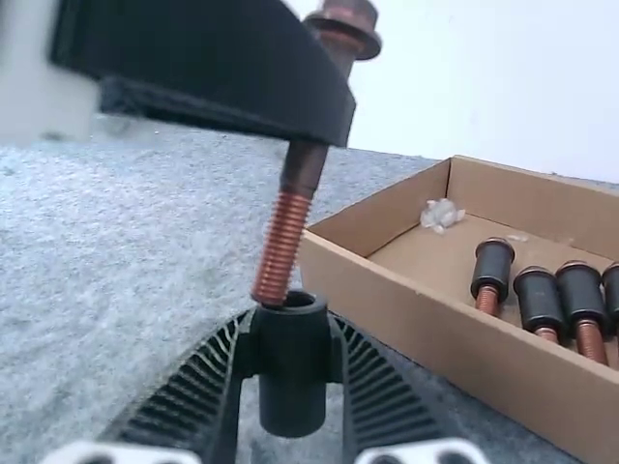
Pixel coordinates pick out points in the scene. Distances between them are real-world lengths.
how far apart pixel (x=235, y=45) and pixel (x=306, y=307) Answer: 7.0 cm
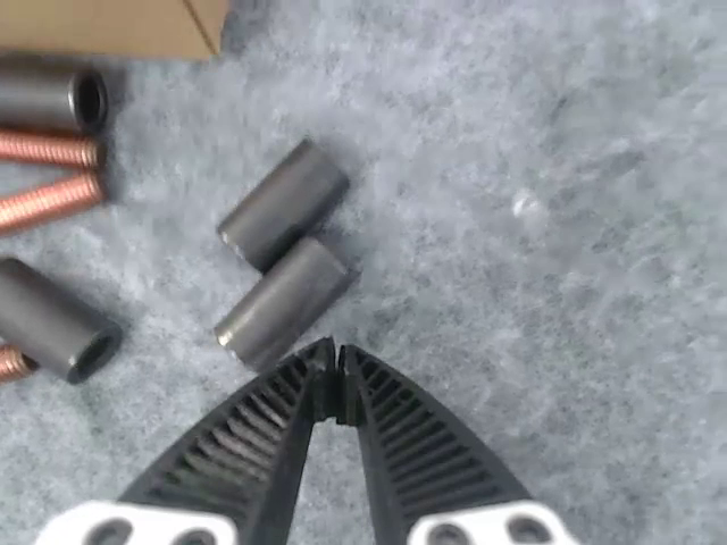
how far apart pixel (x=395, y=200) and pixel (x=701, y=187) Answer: 8.6 cm
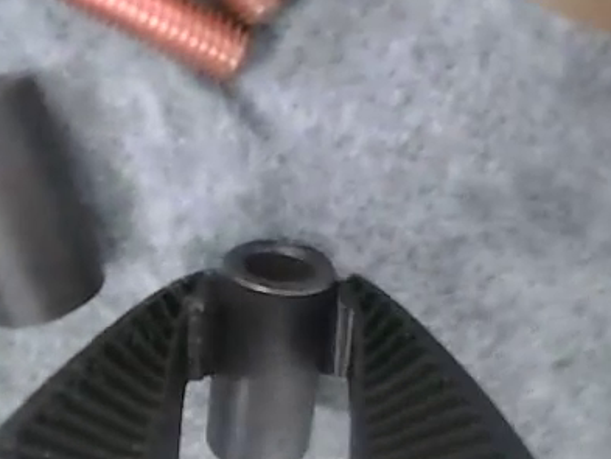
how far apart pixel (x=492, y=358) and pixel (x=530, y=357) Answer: 0.7 cm
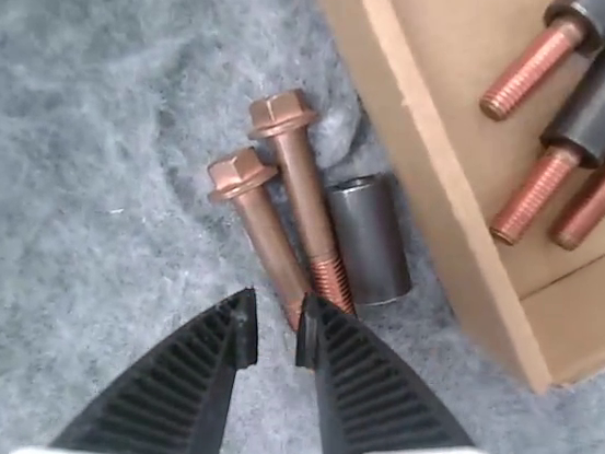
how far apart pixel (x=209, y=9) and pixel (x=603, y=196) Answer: 12.7 cm
